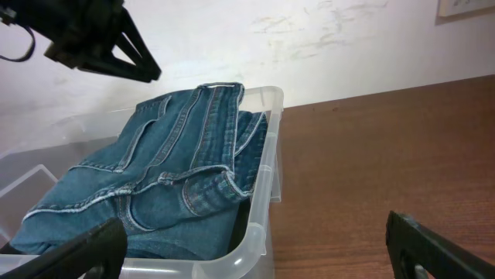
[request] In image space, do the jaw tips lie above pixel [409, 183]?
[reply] No.
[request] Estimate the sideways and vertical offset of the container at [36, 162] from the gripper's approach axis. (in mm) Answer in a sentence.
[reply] It's 335 mm left and 128 mm down.
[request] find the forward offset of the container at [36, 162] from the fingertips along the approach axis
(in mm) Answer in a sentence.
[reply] I'd say 271 mm.
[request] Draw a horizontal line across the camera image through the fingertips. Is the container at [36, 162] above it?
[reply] Yes.
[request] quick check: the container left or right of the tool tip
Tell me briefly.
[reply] My answer: left.
